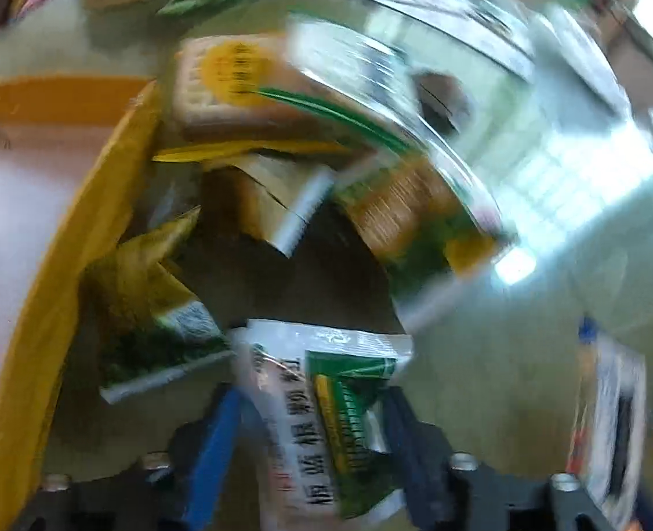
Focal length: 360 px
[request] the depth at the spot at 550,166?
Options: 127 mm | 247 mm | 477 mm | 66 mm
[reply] 247 mm
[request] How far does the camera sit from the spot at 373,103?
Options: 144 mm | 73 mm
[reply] 144 mm
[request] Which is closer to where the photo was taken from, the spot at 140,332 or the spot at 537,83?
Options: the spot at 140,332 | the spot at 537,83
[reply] the spot at 140,332
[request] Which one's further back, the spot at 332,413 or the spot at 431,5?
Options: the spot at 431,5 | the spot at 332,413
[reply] the spot at 431,5
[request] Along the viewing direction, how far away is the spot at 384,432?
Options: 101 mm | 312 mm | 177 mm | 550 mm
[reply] 101 mm
